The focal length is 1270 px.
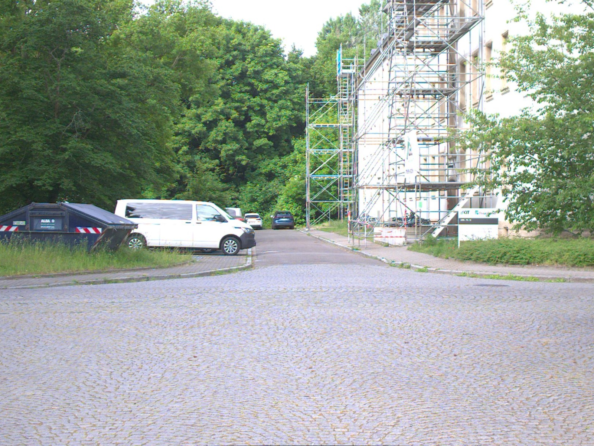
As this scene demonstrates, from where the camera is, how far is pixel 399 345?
1403 cm

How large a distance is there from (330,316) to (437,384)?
6440mm

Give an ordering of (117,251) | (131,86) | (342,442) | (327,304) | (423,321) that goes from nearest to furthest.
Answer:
1. (342,442)
2. (423,321)
3. (327,304)
4. (117,251)
5. (131,86)

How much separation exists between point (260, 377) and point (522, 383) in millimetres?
2317

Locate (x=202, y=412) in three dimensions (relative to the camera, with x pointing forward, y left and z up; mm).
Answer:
(9347, 692, -1380)

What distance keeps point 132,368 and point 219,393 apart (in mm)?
1801

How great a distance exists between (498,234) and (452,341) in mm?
25633

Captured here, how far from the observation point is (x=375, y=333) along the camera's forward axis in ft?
50.2

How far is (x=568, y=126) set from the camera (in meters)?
32.4

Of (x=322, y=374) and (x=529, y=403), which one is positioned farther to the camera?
(x=322, y=374)

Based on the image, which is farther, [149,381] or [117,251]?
[117,251]

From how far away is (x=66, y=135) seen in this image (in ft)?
202

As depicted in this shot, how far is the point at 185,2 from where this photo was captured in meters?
74.5

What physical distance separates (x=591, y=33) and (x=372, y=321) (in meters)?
25.1

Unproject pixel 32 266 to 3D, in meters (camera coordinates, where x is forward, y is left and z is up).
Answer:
(29.60, 6.14, -1.00)

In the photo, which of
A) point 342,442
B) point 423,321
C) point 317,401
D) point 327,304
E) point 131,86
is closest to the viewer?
point 342,442

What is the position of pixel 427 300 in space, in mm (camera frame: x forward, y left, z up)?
(20810, -2134, -1262)

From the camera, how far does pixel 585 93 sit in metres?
33.1

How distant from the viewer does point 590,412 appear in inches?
381

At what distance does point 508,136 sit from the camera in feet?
113

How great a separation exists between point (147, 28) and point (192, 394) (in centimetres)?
6064

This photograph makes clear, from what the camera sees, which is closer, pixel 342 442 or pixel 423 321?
pixel 342 442

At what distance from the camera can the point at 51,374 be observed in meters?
11.5
